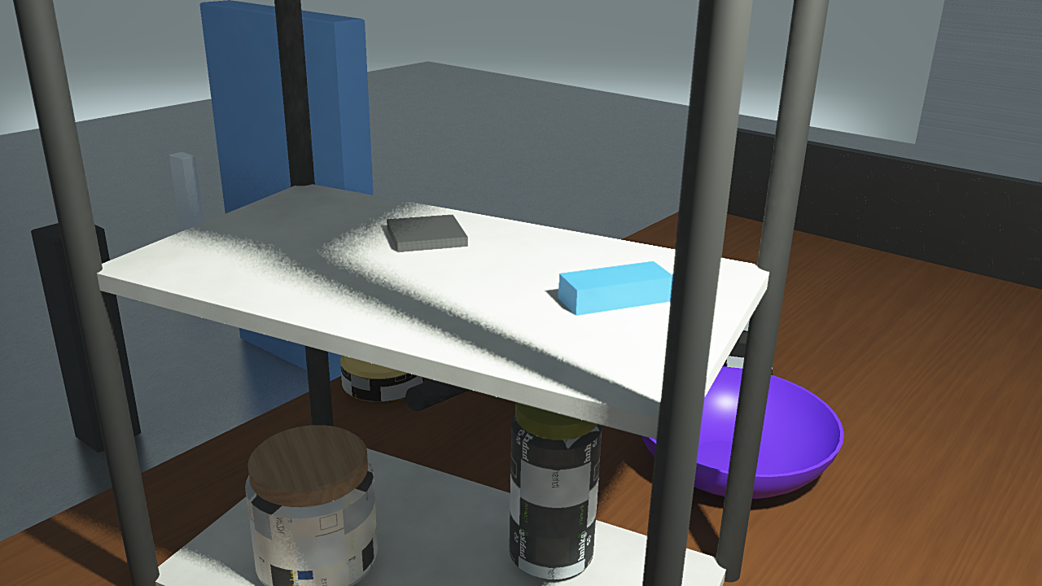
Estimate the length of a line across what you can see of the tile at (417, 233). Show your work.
True size ~ 5.0 cm
Edge pixels: (390, 236), (463, 230)
Size in pixels = sqrt((463 - 390)**2 + (236 - 230)**2) = 73 px
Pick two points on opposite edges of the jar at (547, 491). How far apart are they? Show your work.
True size ~ 6.2 cm
Edge pixels: (510, 489), (597, 495)
Size in pixels = sqrt((597 - 510)**2 + (495 - 489)**2) = 87 px
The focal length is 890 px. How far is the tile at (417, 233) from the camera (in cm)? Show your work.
Distance from the camera = focal length * true size / size in pixels = 890 * 5.0 / 73 = 61.0 cm
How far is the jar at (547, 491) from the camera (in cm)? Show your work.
Distance from the camera = focal length * true size / size in pixels = 890 * 6.2 / 87 = 63.4 cm
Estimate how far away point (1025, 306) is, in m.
1.147
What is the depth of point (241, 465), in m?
0.795
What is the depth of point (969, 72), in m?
3.571
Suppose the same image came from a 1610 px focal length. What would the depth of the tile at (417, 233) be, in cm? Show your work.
Distance from the camera = focal length * true size / size in pixels = 1610 * 5.0 / 73 = 110.3 cm
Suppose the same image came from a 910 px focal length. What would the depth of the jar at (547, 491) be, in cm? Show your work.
Distance from the camera = focal length * true size / size in pixels = 910 * 6.2 / 87 = 64.9 cm
